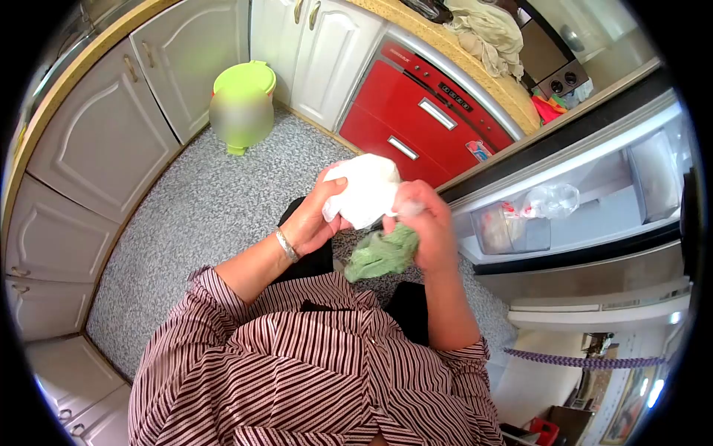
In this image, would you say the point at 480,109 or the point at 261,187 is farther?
the point at 261,187

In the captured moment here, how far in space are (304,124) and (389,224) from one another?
0.991 m

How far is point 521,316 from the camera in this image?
1251 mm

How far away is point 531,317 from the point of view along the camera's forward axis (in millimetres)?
1240

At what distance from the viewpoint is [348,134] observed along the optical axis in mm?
1019

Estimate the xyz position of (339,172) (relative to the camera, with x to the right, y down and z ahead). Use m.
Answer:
(-0.016, -0.075, 0.323)

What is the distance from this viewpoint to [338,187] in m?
0.301

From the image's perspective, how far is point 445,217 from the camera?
0.868 ft

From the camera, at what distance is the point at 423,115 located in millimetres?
831

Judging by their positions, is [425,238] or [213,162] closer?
[425,238]

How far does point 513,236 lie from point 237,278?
57.4cm

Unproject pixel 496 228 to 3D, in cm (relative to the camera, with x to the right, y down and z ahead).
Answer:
(32.7, 0.8, 43.6)

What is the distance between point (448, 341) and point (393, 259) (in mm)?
172

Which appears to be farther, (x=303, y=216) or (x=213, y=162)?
(x=213, y=162)

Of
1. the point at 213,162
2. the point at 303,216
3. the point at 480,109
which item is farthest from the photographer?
the point at 213,162

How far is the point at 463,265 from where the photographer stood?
121.2 cm

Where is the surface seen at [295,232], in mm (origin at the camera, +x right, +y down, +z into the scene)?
(-78, 12, 317)

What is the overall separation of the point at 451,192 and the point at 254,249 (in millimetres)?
436

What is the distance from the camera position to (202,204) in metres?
0.869

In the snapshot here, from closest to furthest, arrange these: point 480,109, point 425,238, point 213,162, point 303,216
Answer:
1. point 425,238
2. point 303,216
3. point 480,109
4. point 213,162

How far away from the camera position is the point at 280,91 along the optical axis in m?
0.961

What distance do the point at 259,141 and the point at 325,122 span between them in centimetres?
33.6

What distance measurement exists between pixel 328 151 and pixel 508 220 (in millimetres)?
903
